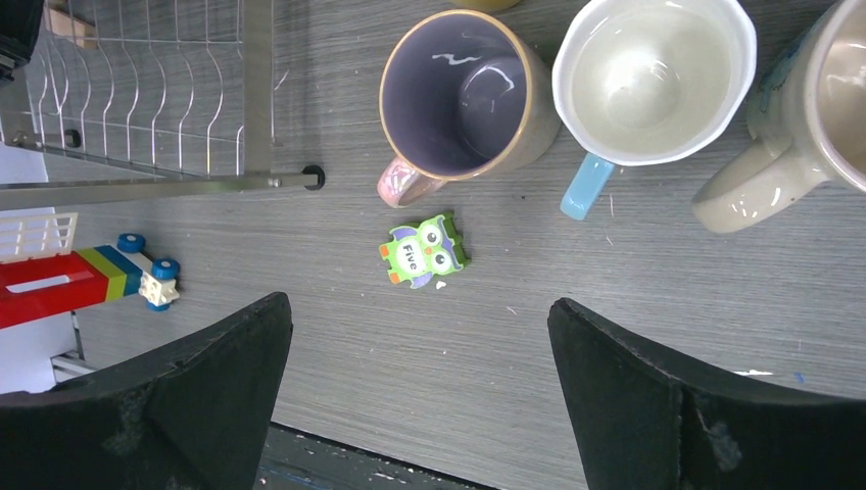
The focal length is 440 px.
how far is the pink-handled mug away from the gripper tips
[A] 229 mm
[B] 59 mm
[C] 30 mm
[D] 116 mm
[A] 229 mm
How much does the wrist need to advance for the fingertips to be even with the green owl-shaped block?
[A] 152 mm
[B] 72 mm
[A] 152 mm
